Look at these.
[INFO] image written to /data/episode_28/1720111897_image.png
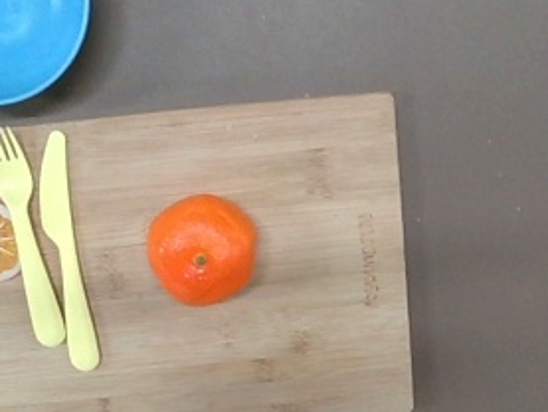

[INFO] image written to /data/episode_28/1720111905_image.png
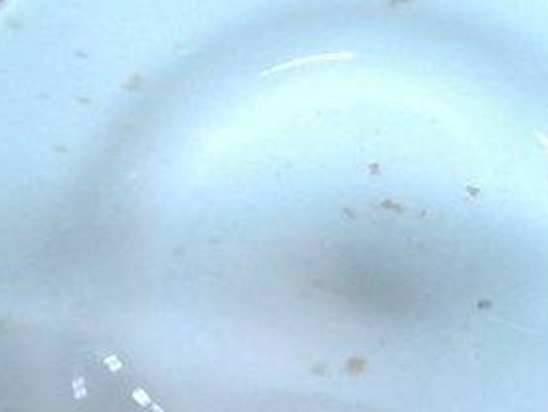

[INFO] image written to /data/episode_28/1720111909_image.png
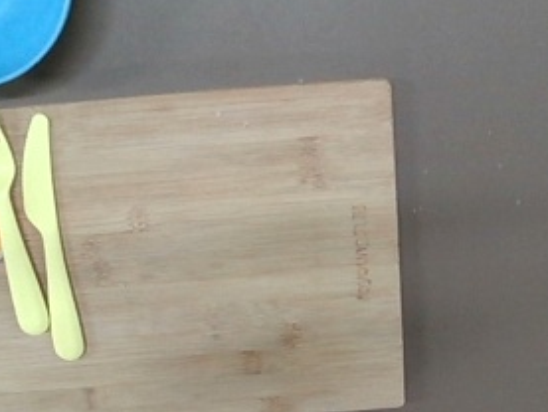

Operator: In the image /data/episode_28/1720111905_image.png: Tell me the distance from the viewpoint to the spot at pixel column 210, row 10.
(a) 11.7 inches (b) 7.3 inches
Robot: (b) 7.3 inches
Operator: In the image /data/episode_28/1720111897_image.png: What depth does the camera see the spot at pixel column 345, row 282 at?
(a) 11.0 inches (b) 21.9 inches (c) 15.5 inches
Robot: (b) 21.9 inches
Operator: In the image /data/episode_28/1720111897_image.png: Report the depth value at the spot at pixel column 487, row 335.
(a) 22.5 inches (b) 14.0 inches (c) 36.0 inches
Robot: (a) 22.5 inches
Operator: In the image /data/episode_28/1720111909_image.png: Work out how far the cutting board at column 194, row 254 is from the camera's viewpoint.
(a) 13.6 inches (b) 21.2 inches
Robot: (b) 21.2 inches
